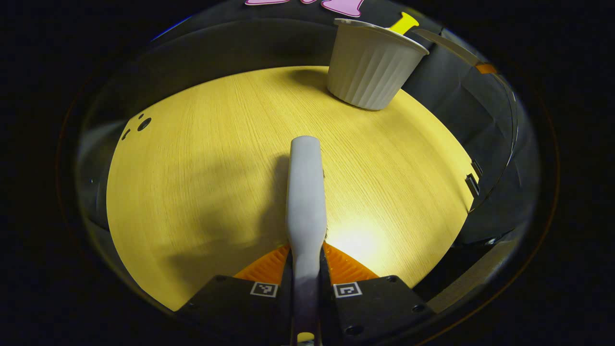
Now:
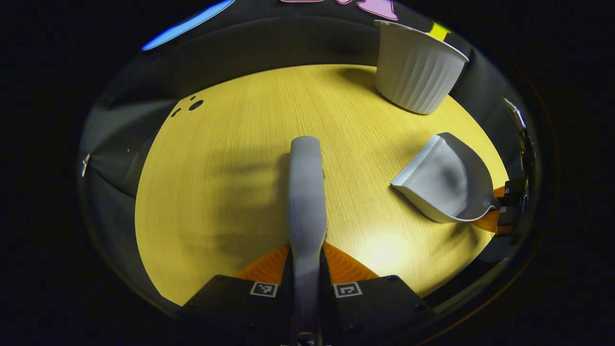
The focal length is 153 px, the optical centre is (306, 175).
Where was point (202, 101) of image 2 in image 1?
[150, 119]
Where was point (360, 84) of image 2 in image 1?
[311, 86]
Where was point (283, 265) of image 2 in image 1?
on the gripper
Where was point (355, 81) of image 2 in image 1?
[306, 83]
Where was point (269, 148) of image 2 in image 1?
[224, 165]
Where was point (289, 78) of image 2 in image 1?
[238, 86]
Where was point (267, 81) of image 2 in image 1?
[216, 91]
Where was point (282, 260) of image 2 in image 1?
on the gripper
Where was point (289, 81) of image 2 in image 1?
[237, 89]
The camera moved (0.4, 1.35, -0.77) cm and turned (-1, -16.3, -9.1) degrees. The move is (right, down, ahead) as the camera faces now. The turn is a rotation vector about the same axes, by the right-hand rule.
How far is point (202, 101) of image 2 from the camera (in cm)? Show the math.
In image 1: (150, 119)
Lens distortion: too large to triangulate
Depth ≈ 29.6 cm
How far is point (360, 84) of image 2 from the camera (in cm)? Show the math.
In image 1: (311, 86)
Lens distortion: too large to triangulate
Depth ≈ 30.0 cm
